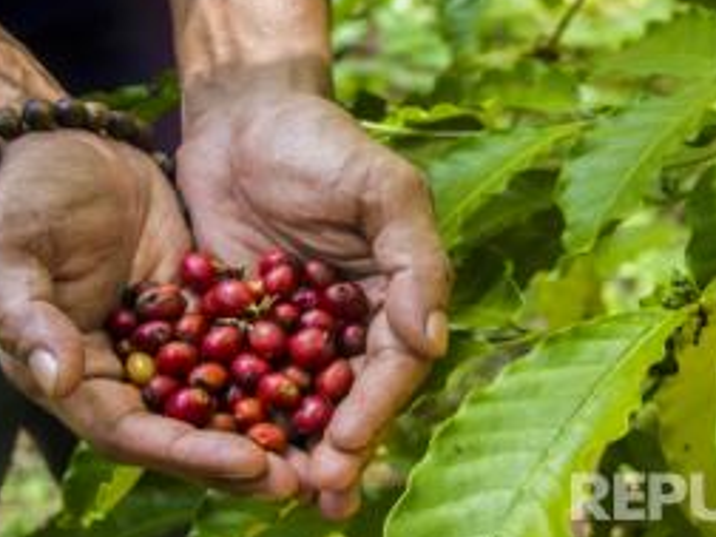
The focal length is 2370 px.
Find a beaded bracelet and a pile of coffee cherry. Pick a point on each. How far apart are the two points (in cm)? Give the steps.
Beaded bracelet: at (41, 123), depth ≈ 87.4 cm
Pile of coffee cherry: at (245, 345), depth ≈ 89.9 cm
Gap in the image plane ≈ 11.0 cm
Depth gap = 89.9 - 87.4 = 2.5 cm
Straight-line distance = √(gap in the image plane² + depth gap²) = √(11.0² + 2.5²) = 11.3 cm
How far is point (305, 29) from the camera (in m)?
0.930
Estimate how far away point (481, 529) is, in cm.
70.2
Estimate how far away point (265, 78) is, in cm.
91.9
